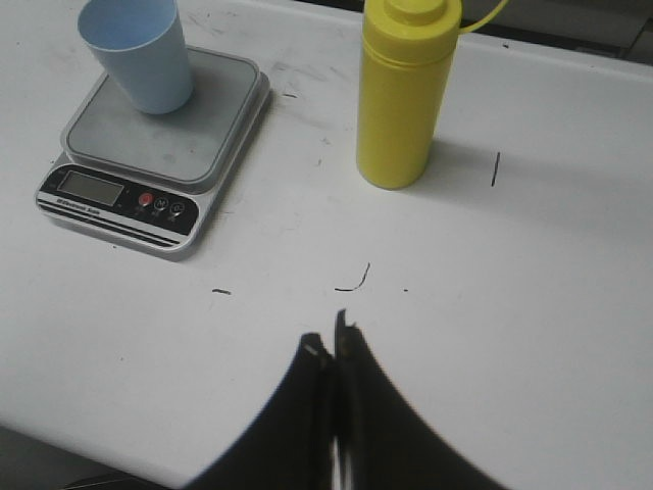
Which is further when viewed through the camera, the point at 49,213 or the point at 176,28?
the point at 49,213

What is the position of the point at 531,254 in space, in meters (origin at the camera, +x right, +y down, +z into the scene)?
(0.170, 0.018, 0.413)

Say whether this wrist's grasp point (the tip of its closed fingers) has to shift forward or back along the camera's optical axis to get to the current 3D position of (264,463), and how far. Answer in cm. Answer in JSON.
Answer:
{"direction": "back", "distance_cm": 5.1}

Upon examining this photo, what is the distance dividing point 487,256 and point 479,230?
0.03 m

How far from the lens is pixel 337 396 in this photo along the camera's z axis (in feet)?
0.30

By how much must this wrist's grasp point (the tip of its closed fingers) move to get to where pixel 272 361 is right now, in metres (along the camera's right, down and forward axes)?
(-0.041, 0.065, 0.262)

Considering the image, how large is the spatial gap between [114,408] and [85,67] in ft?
1.16

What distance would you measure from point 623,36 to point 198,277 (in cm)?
46.5

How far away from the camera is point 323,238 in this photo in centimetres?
42.6

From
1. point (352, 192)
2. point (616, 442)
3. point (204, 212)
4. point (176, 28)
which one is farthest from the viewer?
point (352, 192)

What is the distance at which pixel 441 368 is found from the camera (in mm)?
371

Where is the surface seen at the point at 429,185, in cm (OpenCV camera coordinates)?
(9.4, -4.3, 44.8)

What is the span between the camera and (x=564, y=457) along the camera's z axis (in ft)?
1.12

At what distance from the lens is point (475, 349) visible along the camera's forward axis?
0.38 meters

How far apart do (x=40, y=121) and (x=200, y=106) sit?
17.3cm

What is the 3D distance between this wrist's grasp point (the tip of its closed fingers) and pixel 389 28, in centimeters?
25.1

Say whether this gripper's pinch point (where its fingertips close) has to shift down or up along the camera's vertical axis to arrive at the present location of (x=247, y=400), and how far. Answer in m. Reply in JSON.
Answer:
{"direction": "down", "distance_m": 0.089}

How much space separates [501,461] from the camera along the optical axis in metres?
0.34

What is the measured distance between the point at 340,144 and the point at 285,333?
7.34 inches

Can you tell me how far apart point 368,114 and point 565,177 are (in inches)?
7.72

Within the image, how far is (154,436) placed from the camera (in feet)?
1.17

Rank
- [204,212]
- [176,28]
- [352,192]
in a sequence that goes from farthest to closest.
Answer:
1. [352,192]
2. [204,212]
3. [176,28]

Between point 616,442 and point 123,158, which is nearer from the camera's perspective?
point 616,442

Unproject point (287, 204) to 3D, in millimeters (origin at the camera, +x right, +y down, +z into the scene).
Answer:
(-32, -25, 442)

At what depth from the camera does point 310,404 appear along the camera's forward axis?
0.08m

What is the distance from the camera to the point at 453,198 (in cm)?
44.1
